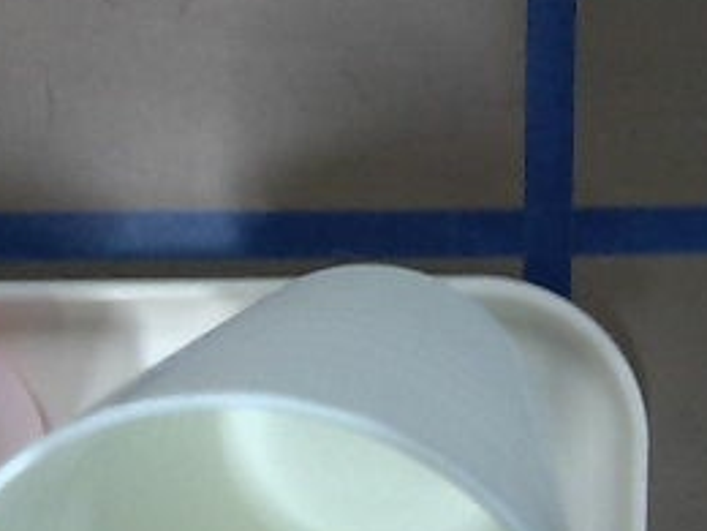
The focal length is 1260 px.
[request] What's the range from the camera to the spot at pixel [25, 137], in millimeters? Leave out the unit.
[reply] 259
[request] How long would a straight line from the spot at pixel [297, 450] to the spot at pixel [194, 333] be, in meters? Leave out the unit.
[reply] 0.047
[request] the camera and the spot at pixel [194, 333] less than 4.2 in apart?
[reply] No
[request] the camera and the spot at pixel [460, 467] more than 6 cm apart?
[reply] Yes
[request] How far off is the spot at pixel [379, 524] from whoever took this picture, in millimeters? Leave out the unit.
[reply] 229
